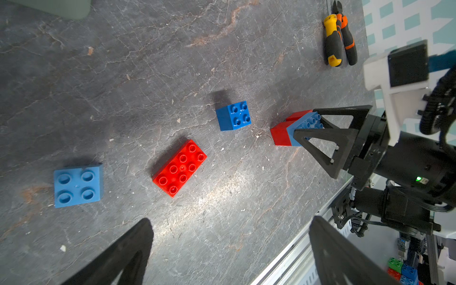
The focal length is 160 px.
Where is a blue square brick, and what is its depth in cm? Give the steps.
Location: (78, 182)
Opposite edges: (76, 167), (80, 204)
Size in the image = √((80 - 76)² + (204 - 167)²) = 37 px
True size ≈ 3.3 cm
Distance = focal length · true size / size in the image = 160 · 3.3 / 37 = 14.3 cm
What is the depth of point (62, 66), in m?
0.158
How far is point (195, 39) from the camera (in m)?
0.227
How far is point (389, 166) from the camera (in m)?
0.190
